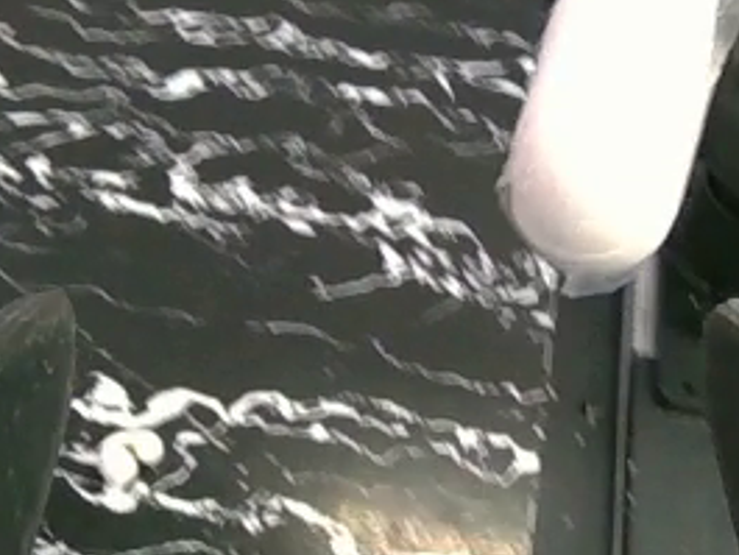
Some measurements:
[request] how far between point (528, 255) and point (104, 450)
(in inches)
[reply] around 9.6 inches
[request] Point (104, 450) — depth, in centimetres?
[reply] around 49.2 centimetres
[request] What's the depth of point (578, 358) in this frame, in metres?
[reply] around 0.555 metres
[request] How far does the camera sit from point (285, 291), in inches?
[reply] around 22.0 inches
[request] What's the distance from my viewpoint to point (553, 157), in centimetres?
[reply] around 15.3 centimetres
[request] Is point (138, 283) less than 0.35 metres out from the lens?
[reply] no
